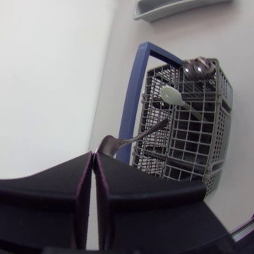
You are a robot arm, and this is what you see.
Q1. Compared with the basket at (193, 144), is the spot at pixel (200, 203) farther from the camera?
A1. no

Q2. Report the depth value at the spot at pixel (127, 151). I need it in mm.
A2. Around 179 mm.

Q3. Measure the straight-line distance from the spot at pixel (191, 71) to the basket at (193, 144). I need it in mm.
A3. Just about 102 mm.

Q4. Which lies at a shorter distance from the camera: the spot at pixel (162, 72) or the spot at pixel (3, 157)?
A4. The nearer one is the spot at pixel (162, 72).

Q5. How far is the spot at pixel (191, 71) from me, looking through this camera? I need it in mm.
A5. Around 209 mm.

Q6. Tell me how far into the scene the spot at pixel (56, 99) sits, measured from the camera. I need it in mm.
A6. 570 mm.

Q7. Let me know the depth of the spot at pixel (209, 203). I need it in mm.
A7. The spot at pixel (209, 203) sits about 275 mm away.

